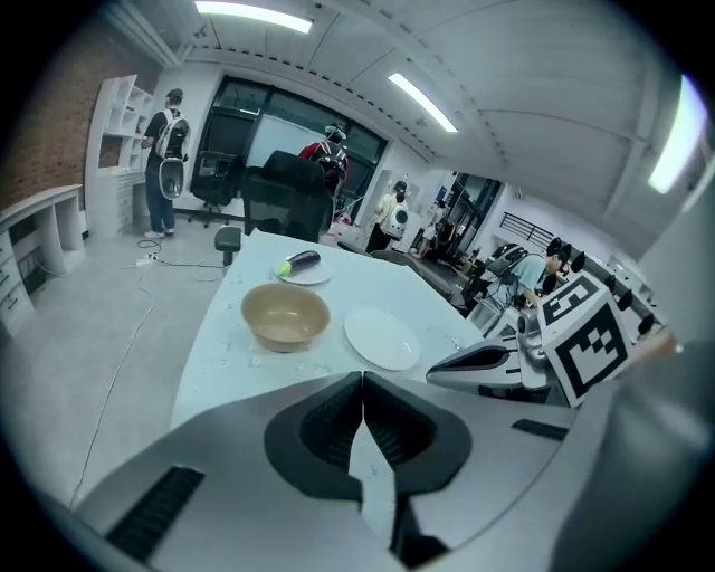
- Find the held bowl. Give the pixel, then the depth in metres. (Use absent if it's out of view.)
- absent
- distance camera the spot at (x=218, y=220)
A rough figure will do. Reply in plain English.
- Around 2.20 m.
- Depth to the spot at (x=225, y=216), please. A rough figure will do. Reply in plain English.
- That's 2.29 m.
